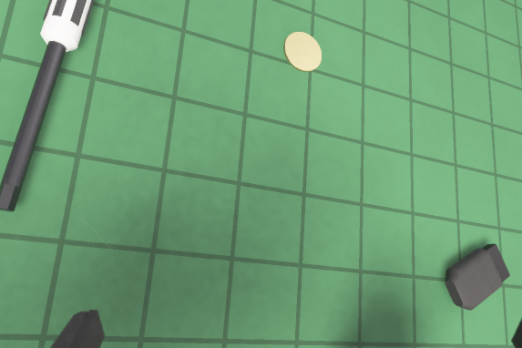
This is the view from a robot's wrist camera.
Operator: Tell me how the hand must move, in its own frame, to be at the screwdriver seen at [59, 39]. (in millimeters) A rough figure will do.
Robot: 100 millimeters to the left / 37 millimeters up / 122 millimeters forward
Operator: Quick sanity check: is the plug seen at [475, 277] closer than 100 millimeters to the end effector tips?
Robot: no
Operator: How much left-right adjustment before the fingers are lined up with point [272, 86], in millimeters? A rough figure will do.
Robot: 7 millimeters to the left
